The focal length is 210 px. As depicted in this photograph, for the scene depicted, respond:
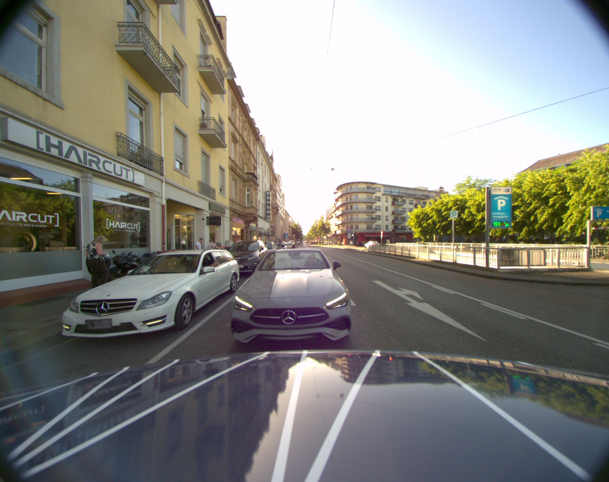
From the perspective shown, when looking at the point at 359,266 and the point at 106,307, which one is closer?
the point at 106,307

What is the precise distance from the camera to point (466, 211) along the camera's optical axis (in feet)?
85.5

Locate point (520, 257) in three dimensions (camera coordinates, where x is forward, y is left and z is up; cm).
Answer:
(956, -959, -64)

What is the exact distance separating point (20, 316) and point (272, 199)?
4139 centimetres

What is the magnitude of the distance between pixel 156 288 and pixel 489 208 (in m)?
13.4

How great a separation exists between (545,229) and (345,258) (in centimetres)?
1661

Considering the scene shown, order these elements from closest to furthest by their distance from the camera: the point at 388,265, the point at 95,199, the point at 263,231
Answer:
the point at 95,199
the point at 388,265
the point at 263,231

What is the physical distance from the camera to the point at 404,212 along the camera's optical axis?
6610cm

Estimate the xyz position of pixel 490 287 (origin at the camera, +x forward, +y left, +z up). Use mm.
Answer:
(7806, -6750, -1603)

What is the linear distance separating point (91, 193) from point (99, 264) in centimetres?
248

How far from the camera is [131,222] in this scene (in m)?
11.1

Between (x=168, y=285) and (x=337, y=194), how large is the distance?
68482mm

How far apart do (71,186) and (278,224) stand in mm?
47159

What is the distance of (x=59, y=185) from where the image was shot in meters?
7.49

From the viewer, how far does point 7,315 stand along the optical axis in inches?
186

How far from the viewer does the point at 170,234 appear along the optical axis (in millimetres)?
13343

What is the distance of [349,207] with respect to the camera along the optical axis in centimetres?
6232

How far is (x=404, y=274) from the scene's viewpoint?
33.8ft

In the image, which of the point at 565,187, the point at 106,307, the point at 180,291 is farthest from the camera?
the point at 565,187

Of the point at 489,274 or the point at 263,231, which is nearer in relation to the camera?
the point at 489,274

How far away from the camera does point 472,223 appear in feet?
89.3

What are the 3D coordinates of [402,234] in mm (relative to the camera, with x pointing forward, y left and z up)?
(67611, -30648, 2896)
